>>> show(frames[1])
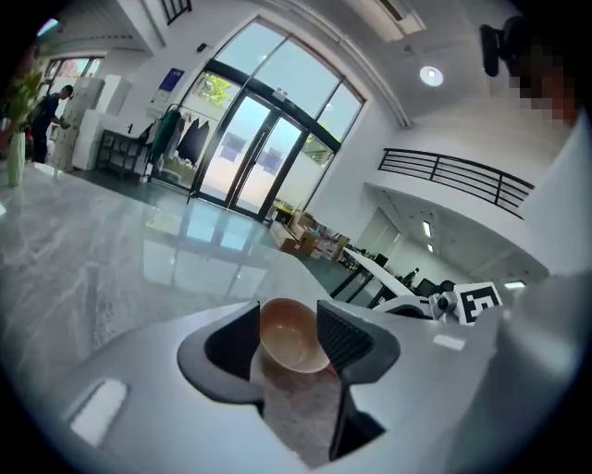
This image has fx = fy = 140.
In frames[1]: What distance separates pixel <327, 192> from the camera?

343 centimeters

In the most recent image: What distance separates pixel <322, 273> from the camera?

265 centimeters

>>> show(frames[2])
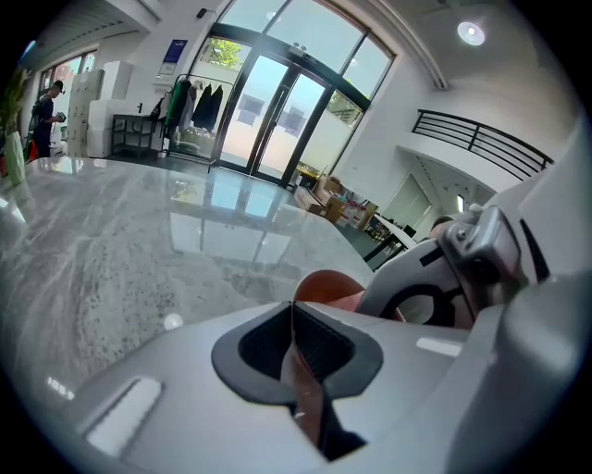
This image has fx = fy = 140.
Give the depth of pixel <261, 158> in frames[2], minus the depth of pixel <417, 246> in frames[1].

-265 centimeters

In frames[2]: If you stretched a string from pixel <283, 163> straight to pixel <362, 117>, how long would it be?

215 centimeters

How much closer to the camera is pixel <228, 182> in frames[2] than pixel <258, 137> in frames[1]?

37 centimeters

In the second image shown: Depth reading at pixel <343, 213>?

292 centimeters

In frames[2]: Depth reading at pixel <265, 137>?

242 centimeters

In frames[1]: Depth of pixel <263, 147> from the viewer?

264 centimeters

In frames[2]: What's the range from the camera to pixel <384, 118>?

230 centimeters

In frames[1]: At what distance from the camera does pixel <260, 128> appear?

244 centimeters

